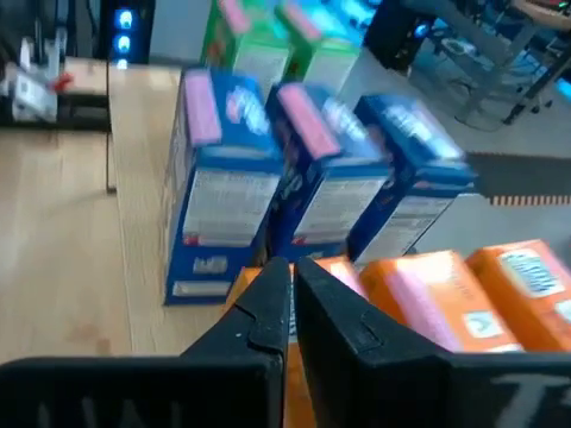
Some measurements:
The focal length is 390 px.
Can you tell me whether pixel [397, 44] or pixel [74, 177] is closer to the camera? Pixel [74, 177]
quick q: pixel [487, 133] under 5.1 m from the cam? Yes
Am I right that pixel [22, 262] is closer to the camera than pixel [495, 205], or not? Yes
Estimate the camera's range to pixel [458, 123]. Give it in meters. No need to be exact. 2.9 m
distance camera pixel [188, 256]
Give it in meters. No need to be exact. 0.2 m
